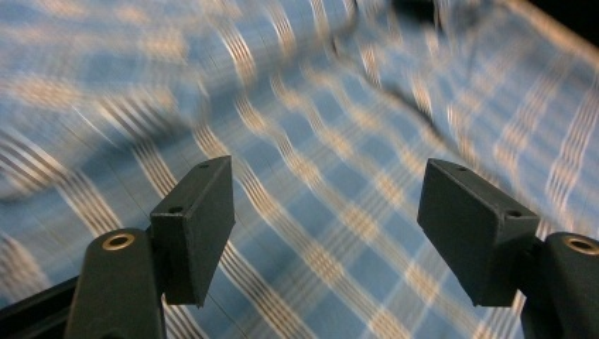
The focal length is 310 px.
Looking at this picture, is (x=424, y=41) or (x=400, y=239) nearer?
(x=400, y=239)

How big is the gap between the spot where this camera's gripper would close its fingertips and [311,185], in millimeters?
63

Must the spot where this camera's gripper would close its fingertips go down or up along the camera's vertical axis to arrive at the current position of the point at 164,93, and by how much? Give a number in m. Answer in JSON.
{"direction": "up", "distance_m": 0.054}

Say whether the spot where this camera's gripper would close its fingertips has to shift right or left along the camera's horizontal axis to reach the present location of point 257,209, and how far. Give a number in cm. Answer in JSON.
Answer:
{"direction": "left", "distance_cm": 3.2}

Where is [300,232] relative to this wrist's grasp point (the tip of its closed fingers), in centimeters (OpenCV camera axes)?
(-0.9, 2.5, 4.7)

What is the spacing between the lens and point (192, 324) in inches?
5.08

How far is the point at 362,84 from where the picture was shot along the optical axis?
0.230 meters

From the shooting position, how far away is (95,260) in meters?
0.060

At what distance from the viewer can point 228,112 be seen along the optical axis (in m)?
0.190

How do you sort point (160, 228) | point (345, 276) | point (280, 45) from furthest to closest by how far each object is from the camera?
point (280, 45), point (345, 276), point (160, 228)

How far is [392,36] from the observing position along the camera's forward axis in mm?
271

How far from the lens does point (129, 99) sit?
178 millimetres

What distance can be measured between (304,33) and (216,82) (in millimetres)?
87

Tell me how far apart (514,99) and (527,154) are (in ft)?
0.198

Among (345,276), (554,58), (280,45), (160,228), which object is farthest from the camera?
(554,58)

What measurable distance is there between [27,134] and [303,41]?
0.182m

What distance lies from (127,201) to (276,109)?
0.332 feet

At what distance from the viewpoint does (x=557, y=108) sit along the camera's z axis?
0.894 feet

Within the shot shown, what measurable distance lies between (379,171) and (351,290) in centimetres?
7.6

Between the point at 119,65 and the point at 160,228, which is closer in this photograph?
the point at 160,228

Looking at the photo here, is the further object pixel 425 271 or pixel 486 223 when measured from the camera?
pixel 425 271

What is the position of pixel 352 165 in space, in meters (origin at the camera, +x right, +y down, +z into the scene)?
(0.033, -0.002, 0.190)

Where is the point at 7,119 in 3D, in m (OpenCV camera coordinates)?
(-0.149, -0.026, 0.155)

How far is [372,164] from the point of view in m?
0.194

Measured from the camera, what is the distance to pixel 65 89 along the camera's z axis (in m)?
0.171

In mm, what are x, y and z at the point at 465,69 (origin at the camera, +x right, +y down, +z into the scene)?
(146, -88, 268)

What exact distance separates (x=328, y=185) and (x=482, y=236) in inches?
4.26
